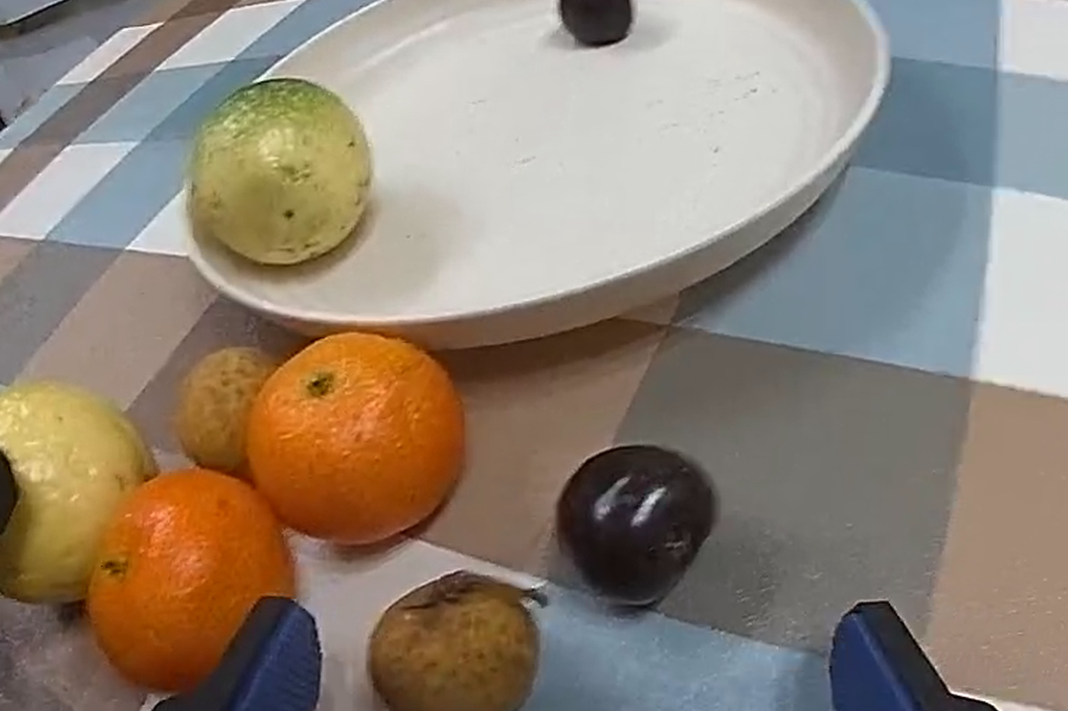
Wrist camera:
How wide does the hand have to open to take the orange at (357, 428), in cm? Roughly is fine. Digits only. 4
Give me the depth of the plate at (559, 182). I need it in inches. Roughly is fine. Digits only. 9
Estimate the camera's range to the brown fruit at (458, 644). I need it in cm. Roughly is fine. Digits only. 13
